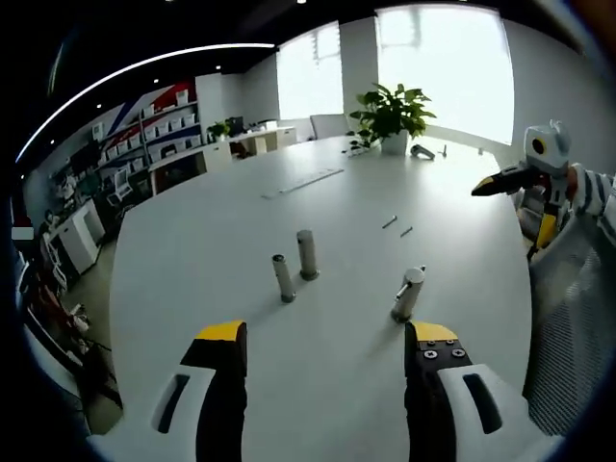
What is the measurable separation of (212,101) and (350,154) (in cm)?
496.7

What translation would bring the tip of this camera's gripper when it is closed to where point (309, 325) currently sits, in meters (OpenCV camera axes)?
(-0.018, 0.038, 0.089)

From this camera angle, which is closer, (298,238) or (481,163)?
(298,238)

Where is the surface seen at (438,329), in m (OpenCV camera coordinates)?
(0.062, 0.050, 0.089)

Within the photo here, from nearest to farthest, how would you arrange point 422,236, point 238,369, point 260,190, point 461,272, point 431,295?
point 238,369 → point 431,295 → point 461,272 → point 422,236 → point 260,190

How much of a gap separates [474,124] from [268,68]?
4.241 metres

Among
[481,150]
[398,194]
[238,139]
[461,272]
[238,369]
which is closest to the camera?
[238,369]

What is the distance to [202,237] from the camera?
36.3 centimetres

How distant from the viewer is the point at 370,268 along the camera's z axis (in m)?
0.275

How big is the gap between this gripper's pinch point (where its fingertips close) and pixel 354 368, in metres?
0.085

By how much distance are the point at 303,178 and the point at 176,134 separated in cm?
483.8

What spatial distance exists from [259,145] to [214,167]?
3.839 ft

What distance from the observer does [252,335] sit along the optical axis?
194 millimetres

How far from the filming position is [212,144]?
2.241m

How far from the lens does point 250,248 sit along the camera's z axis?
1.064 feet

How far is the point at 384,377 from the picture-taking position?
149mm

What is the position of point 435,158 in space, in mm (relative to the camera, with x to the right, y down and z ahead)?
(564, -389, 862)

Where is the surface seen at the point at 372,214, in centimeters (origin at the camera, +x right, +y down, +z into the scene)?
(9.7, -4.3, 39.8)

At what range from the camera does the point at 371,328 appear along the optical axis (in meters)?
0.197

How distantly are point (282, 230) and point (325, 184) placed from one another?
24.0 cm

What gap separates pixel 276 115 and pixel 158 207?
4.187 metres

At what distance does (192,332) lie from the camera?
18.9 cm

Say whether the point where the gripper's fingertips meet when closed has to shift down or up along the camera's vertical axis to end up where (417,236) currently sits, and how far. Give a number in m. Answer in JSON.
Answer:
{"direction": "up", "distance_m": 0.058}

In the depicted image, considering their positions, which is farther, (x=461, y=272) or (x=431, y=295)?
(x=461, y=272)

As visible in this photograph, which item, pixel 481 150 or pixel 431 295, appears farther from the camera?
pixel 481 150

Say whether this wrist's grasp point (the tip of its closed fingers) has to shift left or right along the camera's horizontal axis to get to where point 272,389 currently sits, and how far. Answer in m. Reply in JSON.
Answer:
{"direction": "left", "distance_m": 0.050}

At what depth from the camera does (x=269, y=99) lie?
147.74 inches
